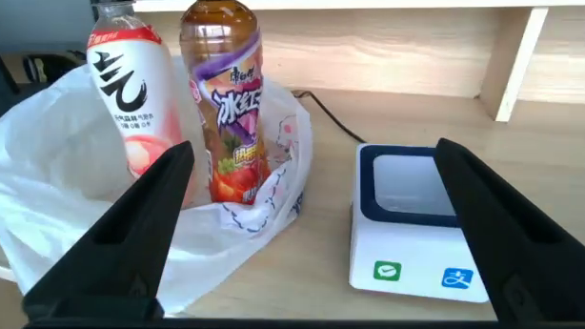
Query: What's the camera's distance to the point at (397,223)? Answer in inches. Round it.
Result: 8 inches
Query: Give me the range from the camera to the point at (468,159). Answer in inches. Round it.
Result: 4 inches
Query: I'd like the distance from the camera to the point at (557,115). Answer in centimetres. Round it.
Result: 48 centimetres
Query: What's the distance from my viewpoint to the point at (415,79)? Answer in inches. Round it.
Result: 22 inches
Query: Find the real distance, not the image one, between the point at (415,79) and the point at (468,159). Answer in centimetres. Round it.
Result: 51 centimetres
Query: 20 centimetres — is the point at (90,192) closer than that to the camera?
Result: No
